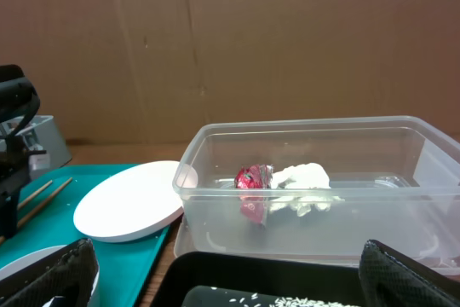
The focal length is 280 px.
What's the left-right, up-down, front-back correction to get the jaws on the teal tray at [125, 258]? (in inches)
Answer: left by 4.9 in, down by 7.4 in, forward by 7.1 in
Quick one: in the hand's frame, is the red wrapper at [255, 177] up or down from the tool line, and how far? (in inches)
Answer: down by 5.1 in
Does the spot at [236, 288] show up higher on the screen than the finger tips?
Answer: no
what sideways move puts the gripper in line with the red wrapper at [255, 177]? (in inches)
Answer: right by 1.6 in
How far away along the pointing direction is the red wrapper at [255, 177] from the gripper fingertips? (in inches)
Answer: 11.1 in
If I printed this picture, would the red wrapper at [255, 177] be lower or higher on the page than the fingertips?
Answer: higher
